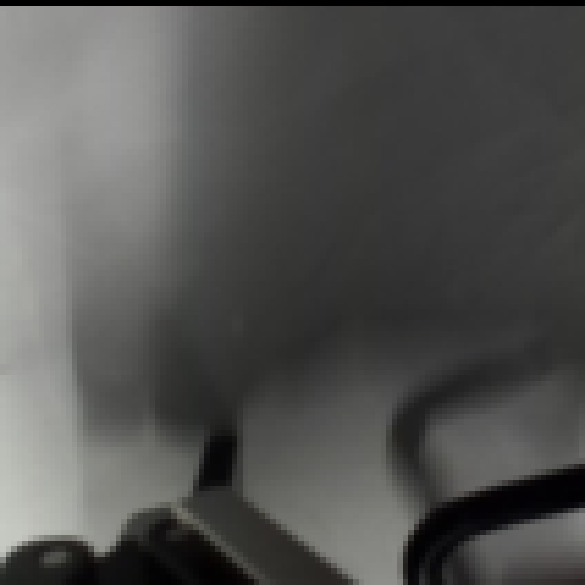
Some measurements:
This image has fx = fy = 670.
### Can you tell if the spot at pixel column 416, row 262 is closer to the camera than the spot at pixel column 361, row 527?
yep

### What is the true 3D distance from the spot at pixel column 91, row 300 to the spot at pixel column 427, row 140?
about 7.6 cm

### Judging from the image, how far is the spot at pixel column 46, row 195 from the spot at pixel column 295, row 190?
about 4.9 cm

